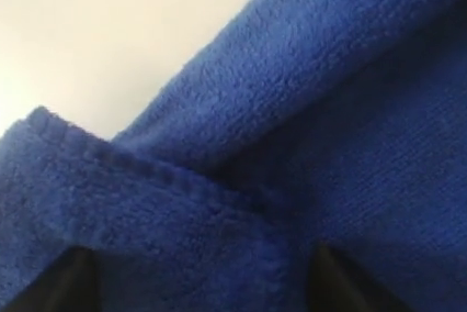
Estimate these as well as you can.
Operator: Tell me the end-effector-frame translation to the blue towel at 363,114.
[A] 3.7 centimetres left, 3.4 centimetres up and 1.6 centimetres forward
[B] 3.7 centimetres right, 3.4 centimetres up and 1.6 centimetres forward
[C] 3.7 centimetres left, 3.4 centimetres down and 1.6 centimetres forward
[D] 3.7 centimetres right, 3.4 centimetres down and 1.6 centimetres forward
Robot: B
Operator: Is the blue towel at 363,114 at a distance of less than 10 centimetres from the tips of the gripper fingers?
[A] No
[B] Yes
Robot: B
